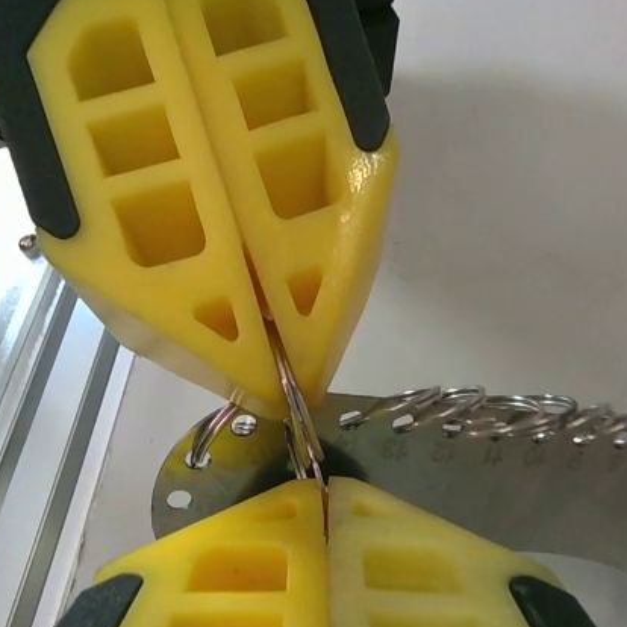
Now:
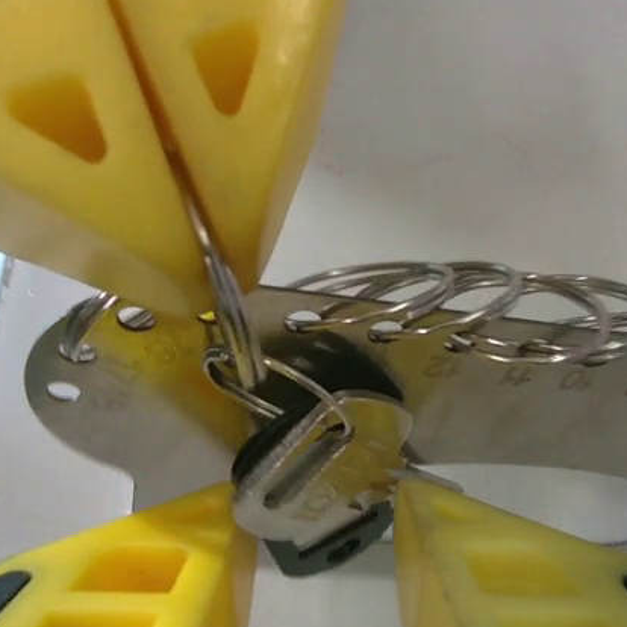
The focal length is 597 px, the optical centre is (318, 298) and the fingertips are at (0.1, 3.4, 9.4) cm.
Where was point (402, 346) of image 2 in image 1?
[415, 435]
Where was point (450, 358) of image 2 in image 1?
[447, 443]
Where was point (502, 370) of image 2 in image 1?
[482, 451]
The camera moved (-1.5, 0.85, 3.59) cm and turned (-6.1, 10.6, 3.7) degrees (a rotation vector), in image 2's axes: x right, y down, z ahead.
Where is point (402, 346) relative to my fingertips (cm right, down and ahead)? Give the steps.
In image 1: (415, 435)
Lens distortion: small
Without the rotation = (415, 435) rotated by (6.1, -10.6, -3.7) degrees = (309, 365)
Disparity in x = 309 − 402 = -93 px
Pixels from centre = 309 − 318 = -9 px
Depth = (focal length × move right − pixels from centre × move ahead) / disparity = (597 × (-1.5) − (-9) × 3.59) / (-93) = (-895.5 − (-32.31)) / (-93) = -863.19 / (-93) = 9.3 cm
Right of the camera = (x − centre x) × depth / focal length = (402 − 318) × 9.3 / 597 = 1.3 cm
Down from the camera = (y − centre y) × depth / focal length = (346 − 298) × 9.3 / 597 = 0.7 cm
Offset = (right, down, depth) − fingertips = (1.3, 0.7, 9.3) − (0.1, 3.4, 9.4) = (1.2, -2.7, -0.1) cm
Between the fingers? no
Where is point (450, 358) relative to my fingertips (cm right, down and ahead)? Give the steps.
In image 1: (447, 443)
Lens distortion: small
Without the rotation = (447, 443) rotated by (6.1, -10.6, -3.7) degrees = (340, 370)
Disparity in x = 340 − 450 = -110 px
Pixels from centre = 340 − 318 = 22 px
Depth = (focal length × move right − pixels from centre × move ahead) / disparity = (597 × (-1.5) − 22 × 3.59) / (-110) = (-895.5 − 78.98) / (-110) = -974.48 / (-110) = 8.9 cm
Right of the camera = (x − centre x) × depth / focal length = (450 − 318) × 8.9 / 597 = 2.0 cm
Down from the camera = (y − centre y) × depth / focal length = (358 − 298) × 8.9 / 597 = 0.9 cm
Offset = (right, down, depth) − fingertips = (2.0, 0.9, 8.9) − (0.1, 3.4, 9.4) = (1.9, -2.5, -0.5) cm
Between the fingers? no
